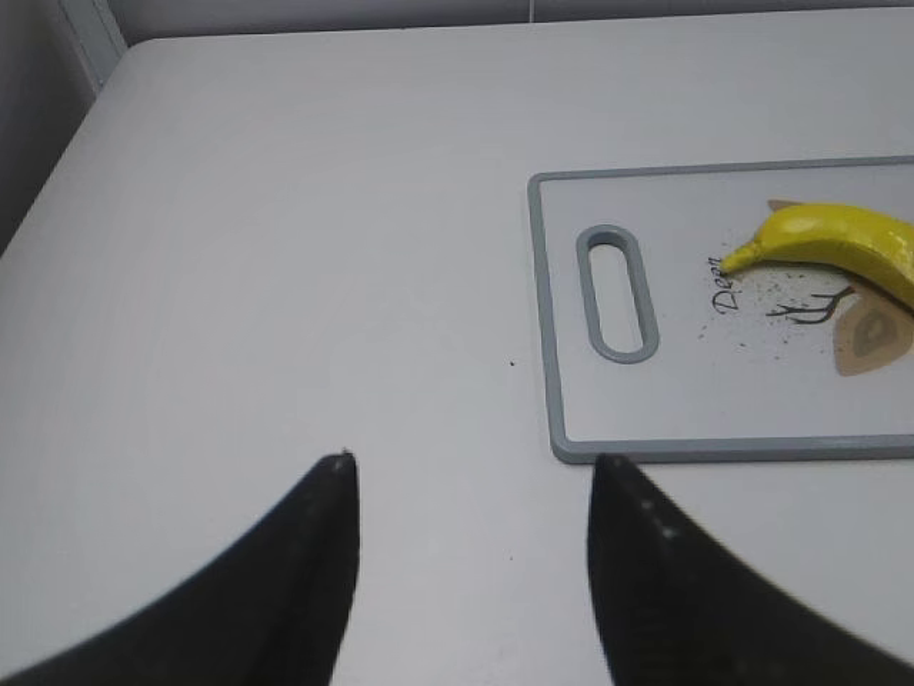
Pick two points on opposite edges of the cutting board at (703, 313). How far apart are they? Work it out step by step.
Real size ≈ 20.0 cm
Endpoints: (540, 320), (884, 307)
Size in pixels = √((884 − 540)² + (320 − 307)²) = 344 px
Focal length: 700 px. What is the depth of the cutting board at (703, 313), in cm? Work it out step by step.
Distance from the camera = focal length × real size ÷ size in pixels = 700 × 20.0 ÷ 344 = 40.7 cm
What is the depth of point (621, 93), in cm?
57.1
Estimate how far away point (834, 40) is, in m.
0.603
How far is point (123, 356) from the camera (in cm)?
42.7
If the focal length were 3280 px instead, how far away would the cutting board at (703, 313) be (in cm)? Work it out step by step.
Distance from the camera = focal length × real size ÷ size in pixels = 3280 × 20.0 ÷ 344 = 190.7 cm
